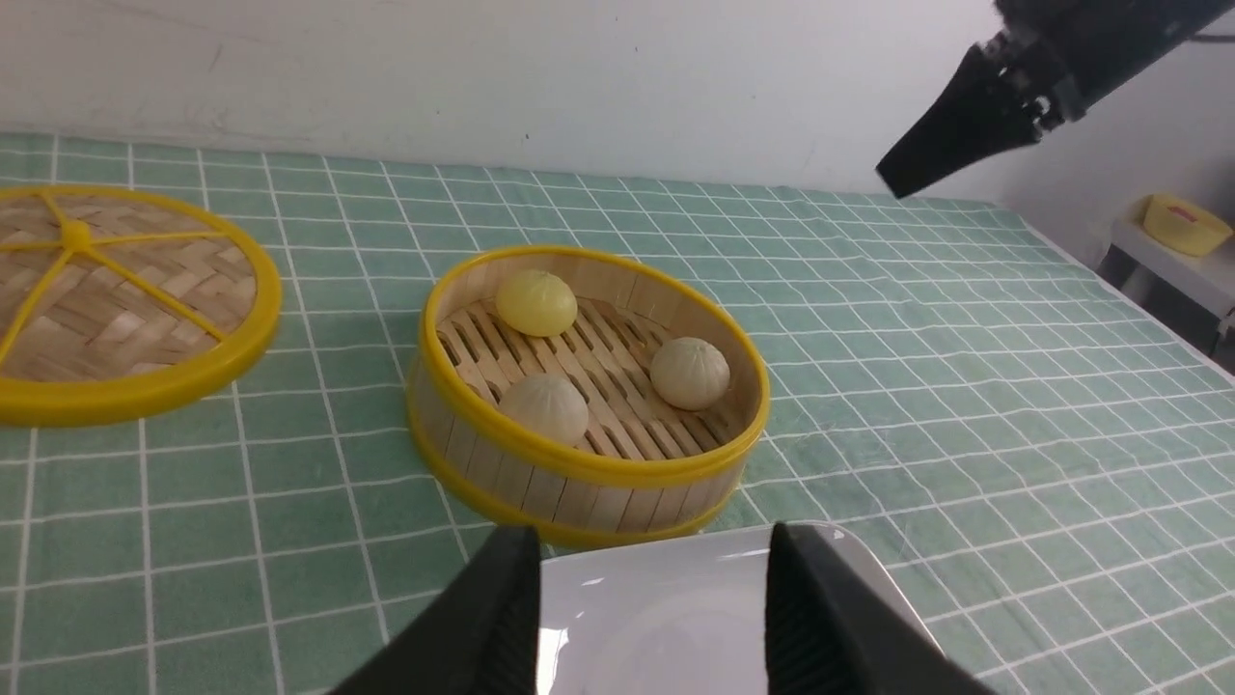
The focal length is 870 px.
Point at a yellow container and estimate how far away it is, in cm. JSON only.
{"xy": [1184, 223], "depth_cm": 122.1}
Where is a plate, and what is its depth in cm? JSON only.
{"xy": [657, 598], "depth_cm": 45.5}
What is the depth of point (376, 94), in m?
0.74
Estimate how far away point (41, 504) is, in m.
0.40
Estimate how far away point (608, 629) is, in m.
0.43
